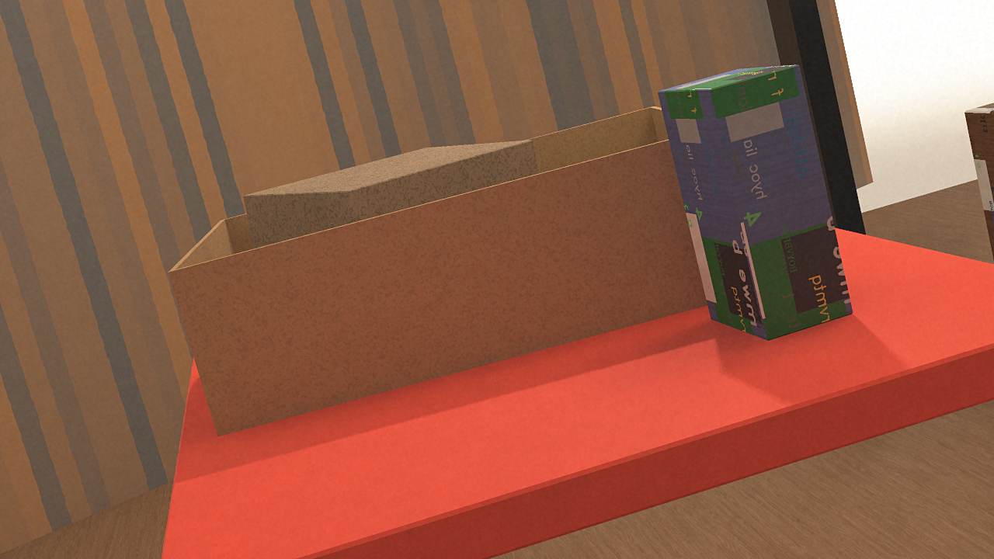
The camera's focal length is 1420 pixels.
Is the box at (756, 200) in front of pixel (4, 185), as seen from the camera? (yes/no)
yes
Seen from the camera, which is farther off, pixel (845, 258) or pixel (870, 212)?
pixel (870, 212)
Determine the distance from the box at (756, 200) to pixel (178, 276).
393 millimetres
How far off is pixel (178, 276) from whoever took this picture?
971 millimetres
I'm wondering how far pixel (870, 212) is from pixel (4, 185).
3376 millimetres
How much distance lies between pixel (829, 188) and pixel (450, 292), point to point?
2356 millimetres
